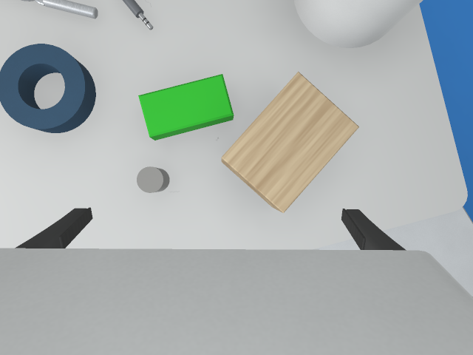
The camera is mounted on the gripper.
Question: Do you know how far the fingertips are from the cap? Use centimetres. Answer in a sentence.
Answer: The cap is located 9.3 cm from the end effector's fingertips.

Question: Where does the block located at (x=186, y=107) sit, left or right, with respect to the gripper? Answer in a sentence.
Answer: The side of the gripper that the block located at (x=186, y=107) is on is the left.

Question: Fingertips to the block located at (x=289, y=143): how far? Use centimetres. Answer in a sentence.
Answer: The distance from the fingertips to the block located at (x=289, y=143) is 8.3 cm.

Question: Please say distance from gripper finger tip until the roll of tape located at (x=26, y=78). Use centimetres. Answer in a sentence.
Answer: Measured at the fingertips, my distance to the roll of tape is 18.8 cm.

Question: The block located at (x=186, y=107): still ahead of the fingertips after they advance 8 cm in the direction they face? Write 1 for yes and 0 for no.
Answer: 1

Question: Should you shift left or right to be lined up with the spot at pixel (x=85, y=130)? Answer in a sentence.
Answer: Measured against the claw, the spot at pixel (x=85, y=130) lies left.

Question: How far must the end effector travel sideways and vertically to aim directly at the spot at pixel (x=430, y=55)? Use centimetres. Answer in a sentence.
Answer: Relative to where the gripper currently aims, the spot at pixel (x=430, y=55) lies 16.2 cm to the right and 6.6 cm up.

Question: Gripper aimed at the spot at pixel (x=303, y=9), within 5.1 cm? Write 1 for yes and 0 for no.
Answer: 0

